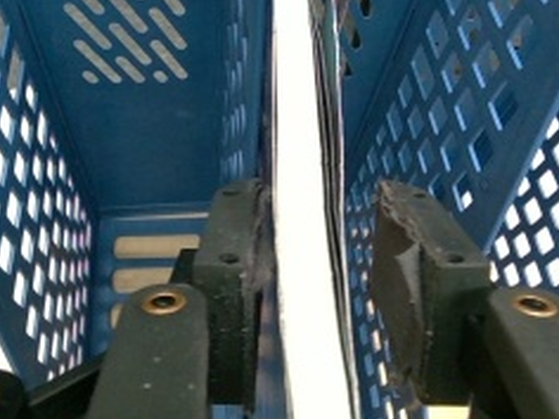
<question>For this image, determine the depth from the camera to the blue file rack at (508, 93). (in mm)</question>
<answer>about 173 mm</answer>
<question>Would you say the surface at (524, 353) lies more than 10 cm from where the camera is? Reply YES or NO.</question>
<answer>NO</answer>
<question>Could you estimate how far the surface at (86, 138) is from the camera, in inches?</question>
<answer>about 11.1 in</answer>
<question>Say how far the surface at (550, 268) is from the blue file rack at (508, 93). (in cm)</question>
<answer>about 14.7 cm</answer>
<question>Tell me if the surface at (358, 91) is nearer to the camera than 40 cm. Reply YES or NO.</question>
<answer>YES</answer>
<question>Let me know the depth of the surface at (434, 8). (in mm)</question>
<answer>about 208 mm</answer>
